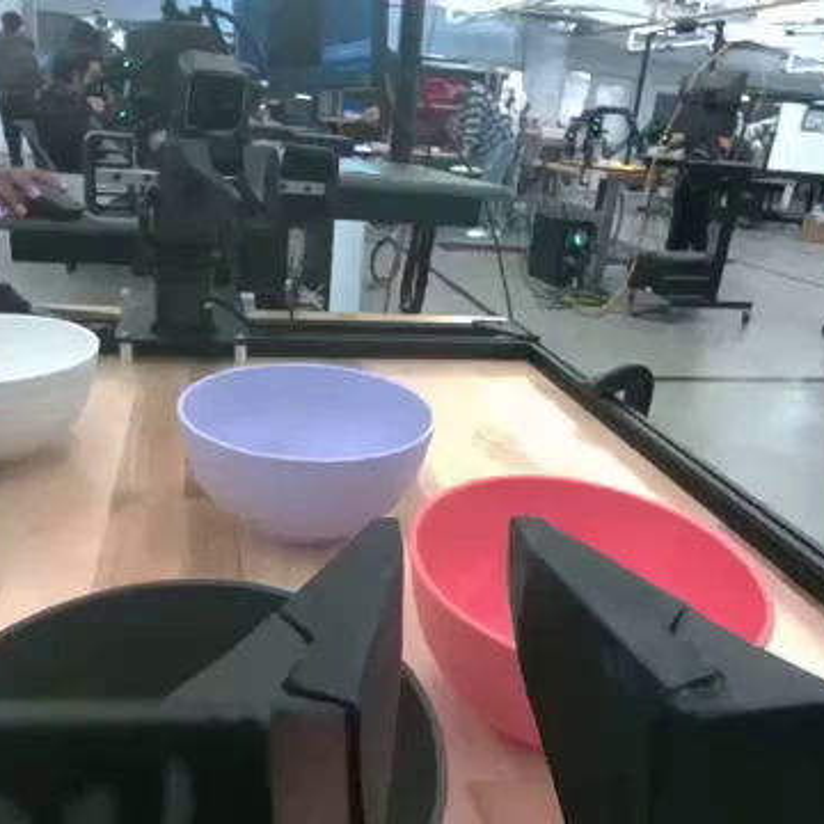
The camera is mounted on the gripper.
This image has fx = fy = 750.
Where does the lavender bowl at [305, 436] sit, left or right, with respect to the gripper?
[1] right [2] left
2
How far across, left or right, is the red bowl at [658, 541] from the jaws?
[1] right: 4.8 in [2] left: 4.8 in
1
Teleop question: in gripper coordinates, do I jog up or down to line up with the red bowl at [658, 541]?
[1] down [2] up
1
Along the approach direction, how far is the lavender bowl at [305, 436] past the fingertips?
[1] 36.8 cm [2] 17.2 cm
1
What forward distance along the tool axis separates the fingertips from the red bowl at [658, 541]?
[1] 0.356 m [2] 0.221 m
2
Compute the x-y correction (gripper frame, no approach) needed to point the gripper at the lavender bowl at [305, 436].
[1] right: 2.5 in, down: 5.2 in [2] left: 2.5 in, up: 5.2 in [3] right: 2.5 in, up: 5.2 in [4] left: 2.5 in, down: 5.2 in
4
